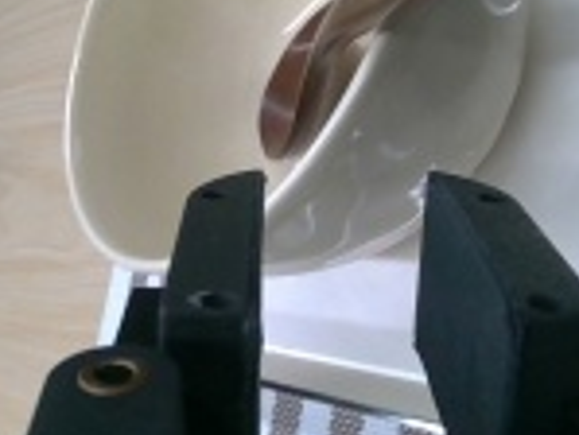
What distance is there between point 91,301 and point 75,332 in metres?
0.015

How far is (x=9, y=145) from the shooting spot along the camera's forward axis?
1.431 feet

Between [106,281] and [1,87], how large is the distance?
0.643 feet

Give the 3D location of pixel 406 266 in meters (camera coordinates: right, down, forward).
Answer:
(0.028, 0.012, 0.210)

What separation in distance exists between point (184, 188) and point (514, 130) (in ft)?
0.279

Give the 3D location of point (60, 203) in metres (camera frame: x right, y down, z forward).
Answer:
(-0.102, -0.006, 0.373)

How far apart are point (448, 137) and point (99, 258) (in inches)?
7.92

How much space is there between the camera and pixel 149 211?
0.209m

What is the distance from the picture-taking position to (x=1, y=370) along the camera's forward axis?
376 mm

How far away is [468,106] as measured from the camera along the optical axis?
167 mm

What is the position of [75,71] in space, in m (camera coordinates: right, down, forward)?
(-0.057, -0.039, 0.223)

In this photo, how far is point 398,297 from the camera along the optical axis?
0.209 meters

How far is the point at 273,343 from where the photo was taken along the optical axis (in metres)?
0.239

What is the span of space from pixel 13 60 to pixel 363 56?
36.6 cm

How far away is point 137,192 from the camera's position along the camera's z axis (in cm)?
21.4

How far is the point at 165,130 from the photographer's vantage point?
0.230m

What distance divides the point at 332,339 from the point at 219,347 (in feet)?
0.497

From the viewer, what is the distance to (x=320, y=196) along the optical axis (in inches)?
6.10
